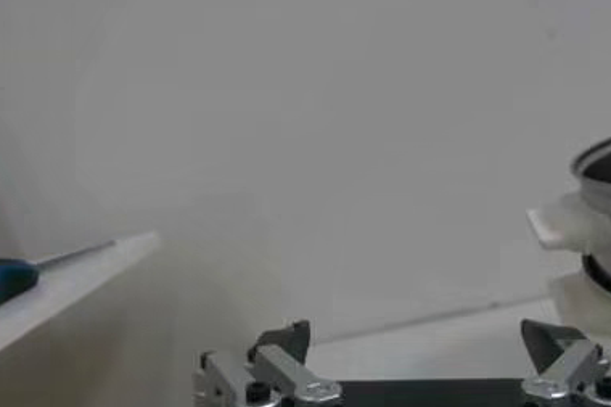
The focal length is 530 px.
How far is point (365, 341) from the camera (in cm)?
70.6
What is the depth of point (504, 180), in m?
0.674
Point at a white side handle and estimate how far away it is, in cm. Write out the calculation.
Location: (571, 226)
Opposite edges: (540, 243), (603, 216)
Size in pixels = sqrt((603 - 540)**2 + (243 - 216)**2) = 69 px
True size ~ 4.2 cm
Depth = focal length * true size / size in pixels = 530 * 4.2 / 69 = 32.3 cm
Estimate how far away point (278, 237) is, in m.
0.718
